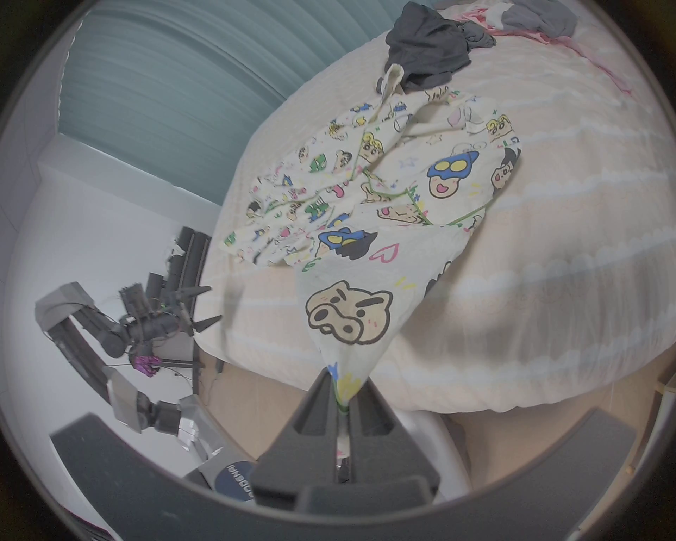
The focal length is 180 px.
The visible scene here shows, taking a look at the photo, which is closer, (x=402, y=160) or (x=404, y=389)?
(x=404, y=389)

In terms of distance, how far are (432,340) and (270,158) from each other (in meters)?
0.74

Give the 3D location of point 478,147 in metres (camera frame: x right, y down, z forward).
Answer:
(0.157, -0.138, 0.147)

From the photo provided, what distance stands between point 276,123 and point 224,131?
3.353 ft

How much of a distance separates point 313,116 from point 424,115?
0.45 metres

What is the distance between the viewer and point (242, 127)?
127.6 cm

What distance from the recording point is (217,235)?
0.75m

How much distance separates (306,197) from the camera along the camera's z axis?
0.33 meters

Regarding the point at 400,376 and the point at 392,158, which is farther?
the point at 392,158

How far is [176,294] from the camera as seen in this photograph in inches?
12.51

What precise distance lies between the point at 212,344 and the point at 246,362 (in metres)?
0.25

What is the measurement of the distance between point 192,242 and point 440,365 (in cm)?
254.7

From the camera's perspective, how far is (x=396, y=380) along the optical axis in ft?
0.54

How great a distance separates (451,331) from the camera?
0.467ft

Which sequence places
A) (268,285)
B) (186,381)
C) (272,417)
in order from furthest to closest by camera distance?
(186,381), (272,417), (268,285)

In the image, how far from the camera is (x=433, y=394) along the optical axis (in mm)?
141

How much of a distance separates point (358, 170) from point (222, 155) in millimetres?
2083

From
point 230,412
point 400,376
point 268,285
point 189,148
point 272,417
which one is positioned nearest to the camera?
point 400,376

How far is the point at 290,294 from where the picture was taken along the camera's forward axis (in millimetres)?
288

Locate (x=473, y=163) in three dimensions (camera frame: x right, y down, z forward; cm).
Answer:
(13.3, -10.5, 13.7)

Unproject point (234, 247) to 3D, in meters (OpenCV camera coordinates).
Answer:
(-0.274, -0.061, 0.439)

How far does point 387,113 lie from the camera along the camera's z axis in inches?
9.32

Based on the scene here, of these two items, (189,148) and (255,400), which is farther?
(189,148)
